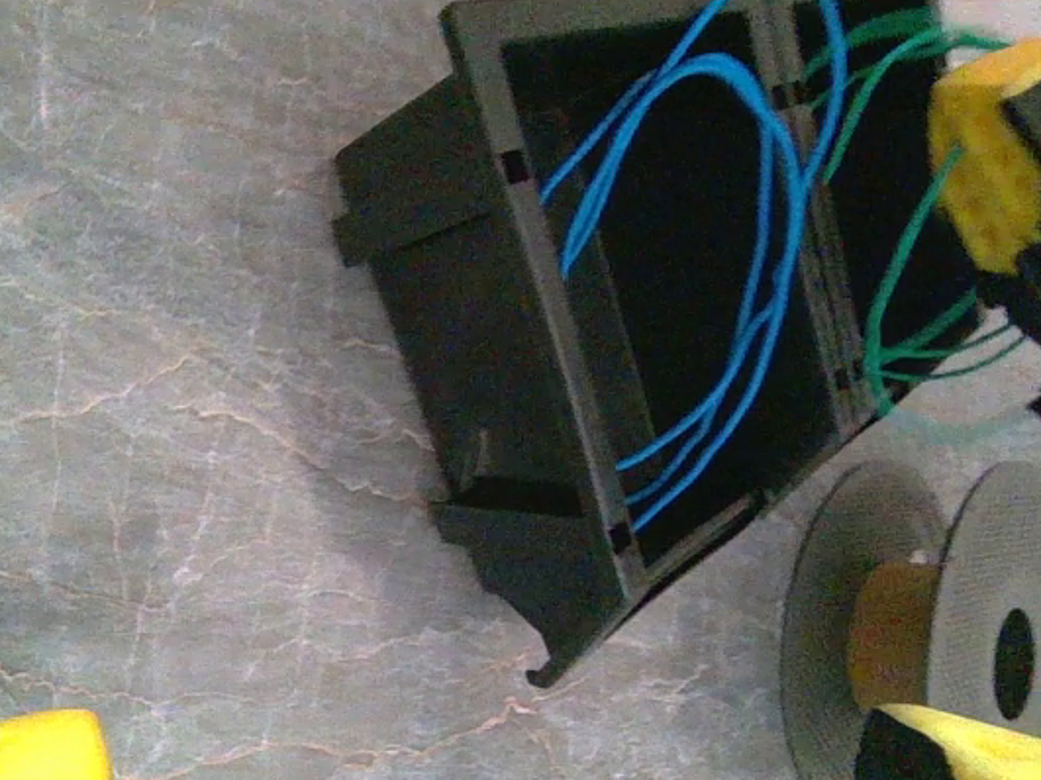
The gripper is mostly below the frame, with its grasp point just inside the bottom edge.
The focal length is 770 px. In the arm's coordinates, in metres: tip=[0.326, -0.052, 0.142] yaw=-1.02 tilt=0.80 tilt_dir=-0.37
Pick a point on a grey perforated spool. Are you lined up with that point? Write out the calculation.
Grey perforated spool: at (881, 518)
Spot straight below the gripper: (153, 600)
Error right in the image ~ 0.382 m
Error up in the image ~ -0.001 m
Image right, in the arm's axes = (cos(yaw), sin(yaw)) = (cos(-1.02), sin(-1.02)) = (0.523, -0.852)
Image up, in the arm's axes = (-sin(yaw), cos(yaw)) = (0.852, 0.523)
Move = error right * image right + error up * image up = 0.382 * (0.523, -0.852) + (-0.001) * (0.852, 0.523) = (0.199, -0.326) m
Goal = tip + move = (0.326, -0.052) + (0.199, -0.326) = (0.525, -0.378) m
Length of the move = sqrt(0.199**2 + (-0.326)**2) = 0.382 m
Lined up (within 0.02 m)? 0.382 >= 0.02, so no
